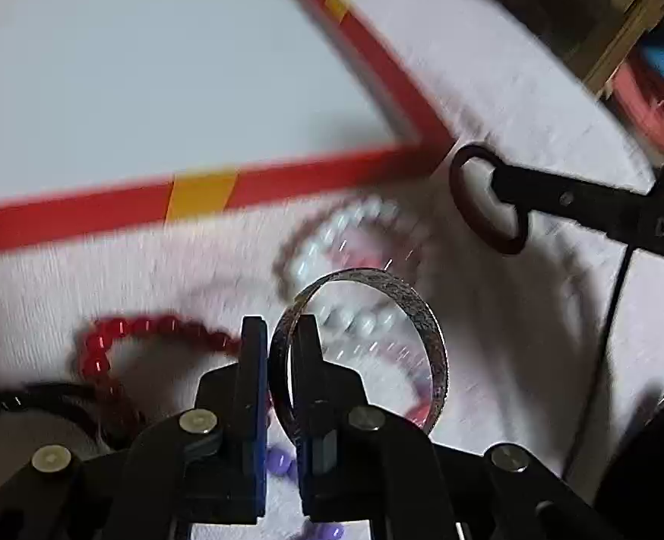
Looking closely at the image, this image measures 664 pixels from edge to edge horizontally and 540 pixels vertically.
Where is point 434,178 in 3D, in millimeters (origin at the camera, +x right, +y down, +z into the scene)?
(59, -50, 257)

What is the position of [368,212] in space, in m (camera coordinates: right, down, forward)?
(0.017, -0.027, 0.223)

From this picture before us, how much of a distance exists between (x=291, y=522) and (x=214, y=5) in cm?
29.6

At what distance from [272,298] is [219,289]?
2.1 cm

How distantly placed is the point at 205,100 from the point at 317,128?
0.200ft

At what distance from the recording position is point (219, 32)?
0.826 feet

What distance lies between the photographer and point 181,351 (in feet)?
0.526

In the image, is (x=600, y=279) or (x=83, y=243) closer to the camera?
(x=83, y=243)

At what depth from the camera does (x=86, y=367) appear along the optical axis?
0.452 feet

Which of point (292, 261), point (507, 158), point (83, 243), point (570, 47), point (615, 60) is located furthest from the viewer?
point (570, 47)

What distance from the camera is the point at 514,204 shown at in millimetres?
197

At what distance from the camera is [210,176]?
170 mm

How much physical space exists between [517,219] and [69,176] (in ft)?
0.654

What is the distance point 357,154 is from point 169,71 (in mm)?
112

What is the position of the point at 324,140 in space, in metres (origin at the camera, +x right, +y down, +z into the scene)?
(-0.003, -0.067, 0.235)

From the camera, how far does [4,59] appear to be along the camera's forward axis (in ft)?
0.610

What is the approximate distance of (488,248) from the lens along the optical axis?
0.797 feet

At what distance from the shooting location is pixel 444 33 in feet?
1.269

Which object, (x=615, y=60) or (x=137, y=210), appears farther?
(x=615, y=60)

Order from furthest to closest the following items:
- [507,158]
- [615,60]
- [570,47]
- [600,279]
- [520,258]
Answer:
[570,47] → [615,60] → [507,158] → [600,279] → [520,258]

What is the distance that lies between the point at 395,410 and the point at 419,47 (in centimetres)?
29.5

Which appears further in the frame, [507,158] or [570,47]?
[570,47]

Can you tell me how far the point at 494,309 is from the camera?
0.740 feet
